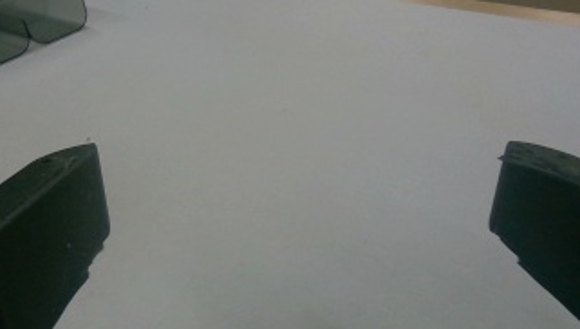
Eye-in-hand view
Depth reading at the spot at (239, 248)?
Estimated at 16.1 centimeters.
The spot at (241, 37) — depth?
It's about 33.5 centimeters away.
Tell me the distance from the camera to the spot at (360, 225).
Roughly 17.1 centimeters.
distance camera the spot at (566, 201)
The depth is 7.1 centimeters.
Figure out whether the spot at (18, 84) or the spot at (441, 9) is nearer the camera.
That would be the spot at (18, 84).
What's the as-the-crow-flies distance from the spot at (360, 225) to the spot at (18, 84)?
About 26.3 centimeters apart.
Let me know the depth of the spot at (261, 114).
23.9 centimeters from the camera.
